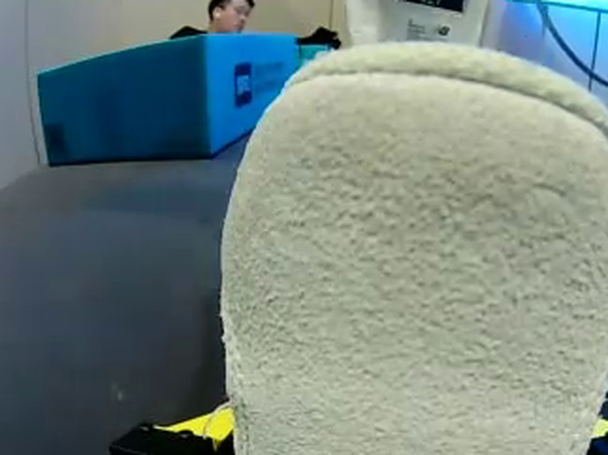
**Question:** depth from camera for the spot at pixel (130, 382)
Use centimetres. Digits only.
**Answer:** 15.7

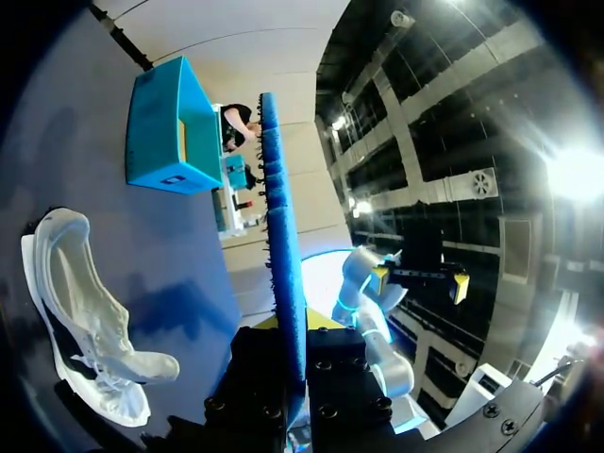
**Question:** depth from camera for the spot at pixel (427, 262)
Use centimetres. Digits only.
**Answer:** 25.2

